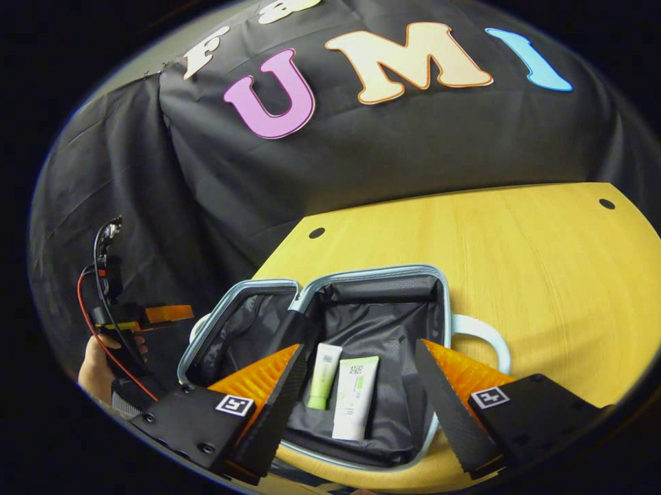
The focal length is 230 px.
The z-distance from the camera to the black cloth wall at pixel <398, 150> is 51 centimeters.
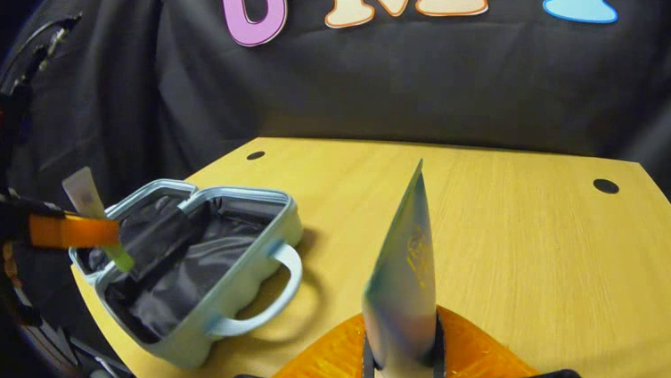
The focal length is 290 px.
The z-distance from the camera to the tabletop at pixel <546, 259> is 28 centimeters.
